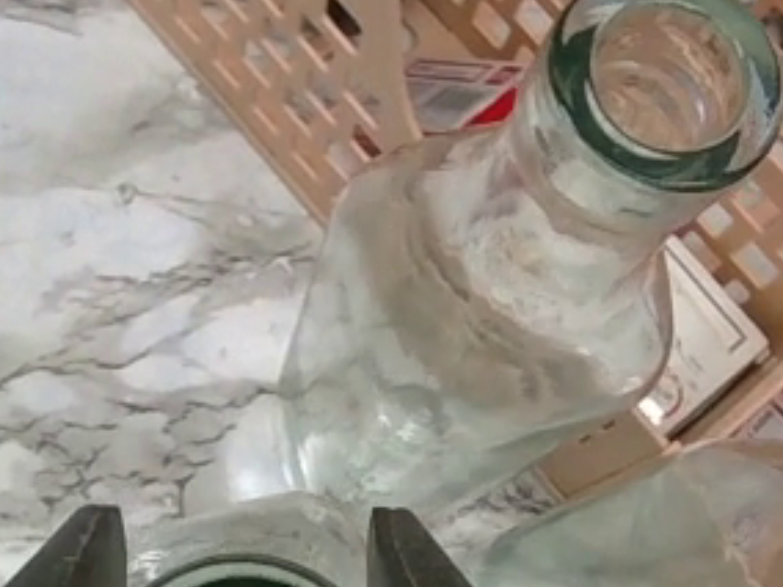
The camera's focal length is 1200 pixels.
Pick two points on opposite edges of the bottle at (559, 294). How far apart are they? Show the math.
Actual span ≈ 5.7 cm
Edge pixels: (434, 138), (638, 391)
Span in the image = √((638 − 434)² + (391 − 138)²) = 325 px
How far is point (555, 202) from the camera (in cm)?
15.5
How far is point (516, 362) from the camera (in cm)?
19.5
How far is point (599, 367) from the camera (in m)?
0.198
